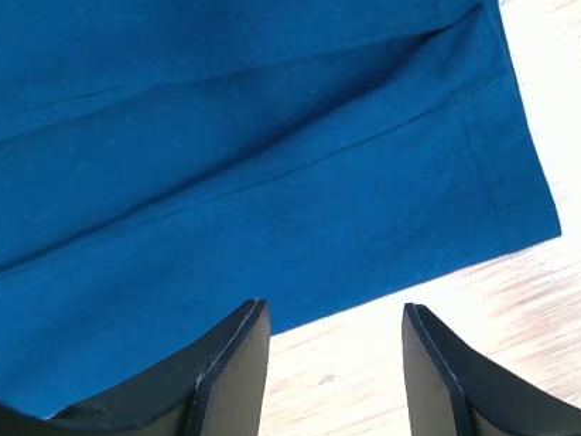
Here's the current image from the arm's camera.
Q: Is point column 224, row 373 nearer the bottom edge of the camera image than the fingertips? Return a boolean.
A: True.
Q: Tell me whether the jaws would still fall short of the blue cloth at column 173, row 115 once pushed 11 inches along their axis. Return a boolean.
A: False
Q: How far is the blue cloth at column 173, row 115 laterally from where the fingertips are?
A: Probably 7.2 centimetres left.
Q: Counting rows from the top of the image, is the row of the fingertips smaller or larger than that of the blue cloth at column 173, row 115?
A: The row number is larger for the fingertips.
